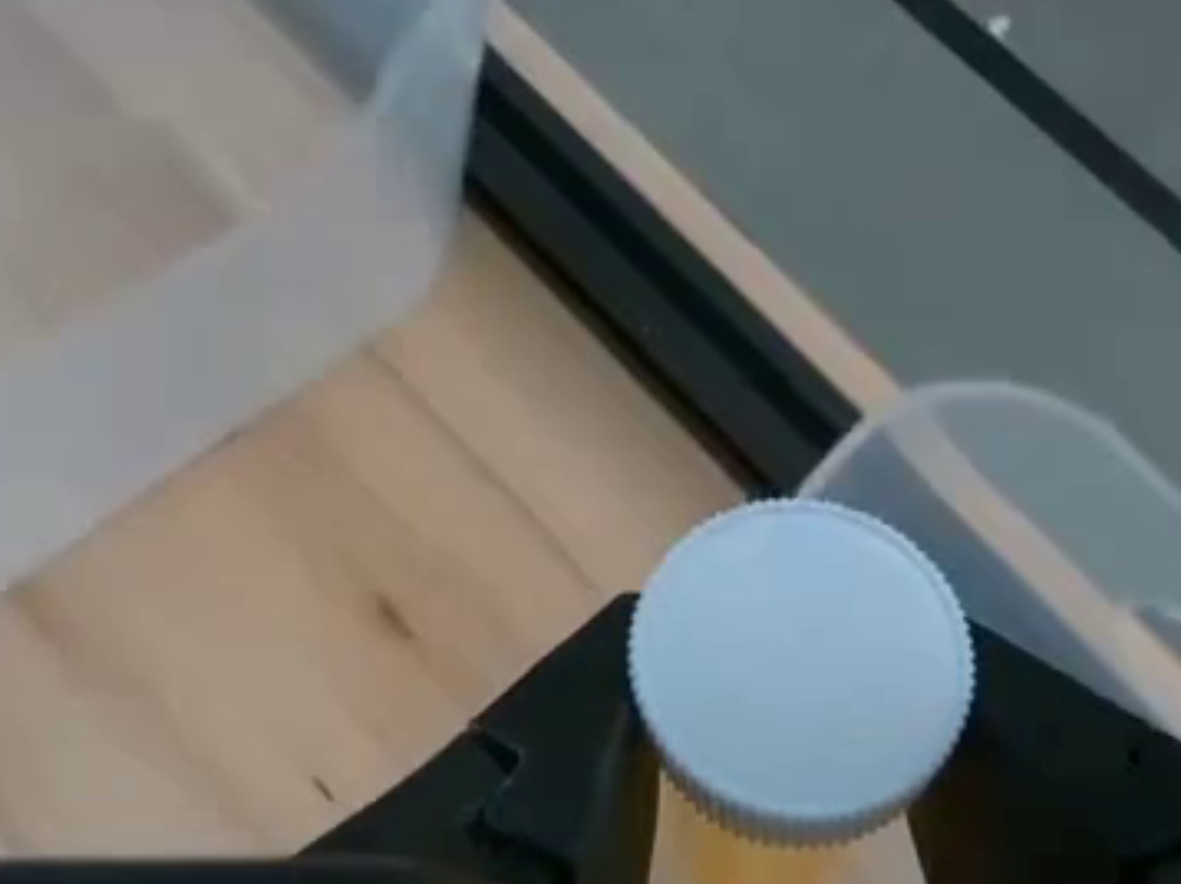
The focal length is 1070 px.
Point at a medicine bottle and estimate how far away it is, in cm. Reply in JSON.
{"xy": [799, 674], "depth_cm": 7.7}
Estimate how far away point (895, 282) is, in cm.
123.7
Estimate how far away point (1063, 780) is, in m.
0.068
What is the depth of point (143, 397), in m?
0.161
